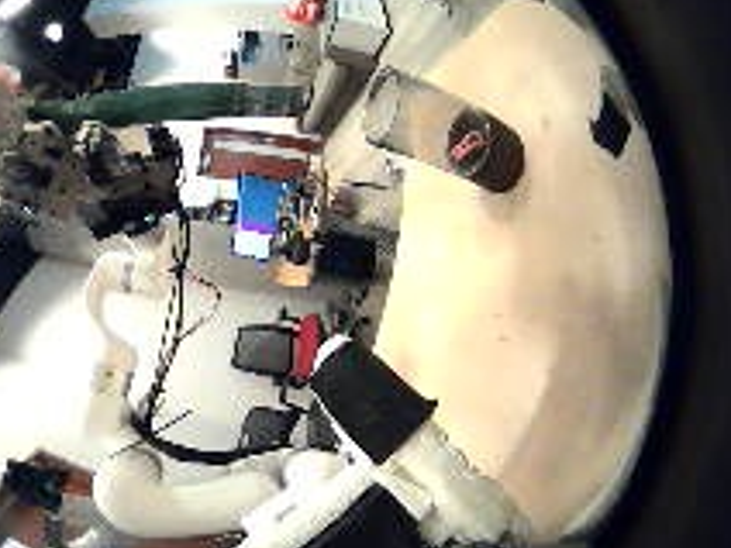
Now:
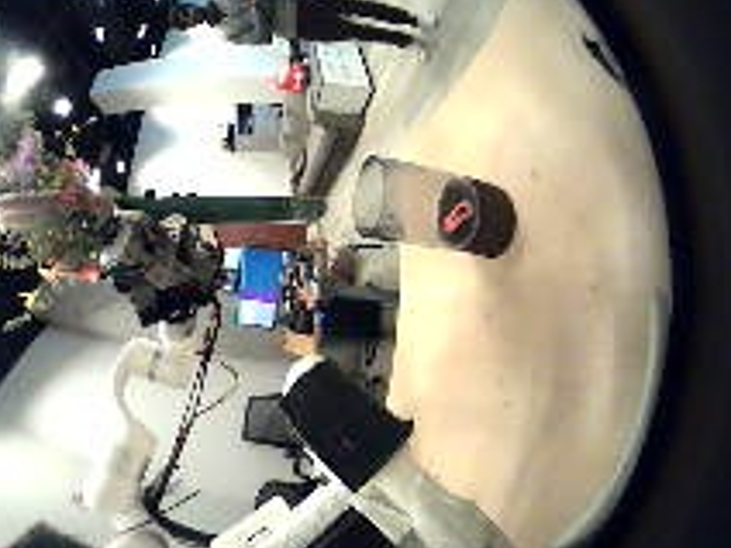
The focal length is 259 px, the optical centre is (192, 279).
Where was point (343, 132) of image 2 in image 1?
[354, 71]
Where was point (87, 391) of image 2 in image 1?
[83, 319]
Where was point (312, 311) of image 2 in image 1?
[309, 242]
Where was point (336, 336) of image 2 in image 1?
[332, 271]
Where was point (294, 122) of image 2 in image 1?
[305, 54]
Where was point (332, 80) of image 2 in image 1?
[348, 17]
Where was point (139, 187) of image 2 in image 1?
hidden
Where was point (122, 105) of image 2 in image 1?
[117, 29]
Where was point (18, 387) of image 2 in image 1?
[14, 321]
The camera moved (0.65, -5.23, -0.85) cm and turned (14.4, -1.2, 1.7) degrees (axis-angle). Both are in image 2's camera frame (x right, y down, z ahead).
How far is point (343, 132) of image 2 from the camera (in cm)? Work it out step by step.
Match in image 1: (354, 71)
Lens distortion: too large to triangulate
Depth ≈ 248.4 cm
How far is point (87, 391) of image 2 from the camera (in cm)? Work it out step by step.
Match in image 1: (83, 319)
Lens distortion: too large to triangulate
Depth ≈ 227.6 cm
